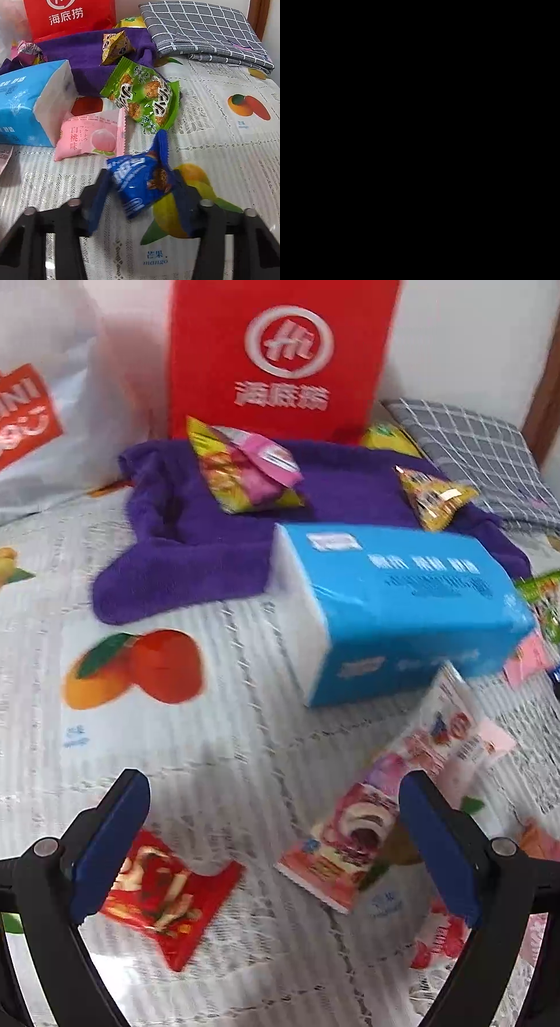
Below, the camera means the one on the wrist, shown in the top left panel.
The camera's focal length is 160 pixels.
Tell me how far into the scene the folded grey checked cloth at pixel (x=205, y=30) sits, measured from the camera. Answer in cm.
It's 29.2 centimeters away.
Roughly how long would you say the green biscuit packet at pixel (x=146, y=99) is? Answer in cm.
I make the green biscuit packet at pixel (x=146, y=99) about 7.8 centimeters.
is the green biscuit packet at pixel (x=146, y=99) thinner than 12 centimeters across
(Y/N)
Y
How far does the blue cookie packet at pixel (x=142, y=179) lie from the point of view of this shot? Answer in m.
Looks like 0.110 meters.
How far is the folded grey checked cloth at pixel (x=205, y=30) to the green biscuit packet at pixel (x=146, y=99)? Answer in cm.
The distance is about 30.5 centimeters.
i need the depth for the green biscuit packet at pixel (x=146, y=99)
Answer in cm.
Maybe 14.3 centimeters.
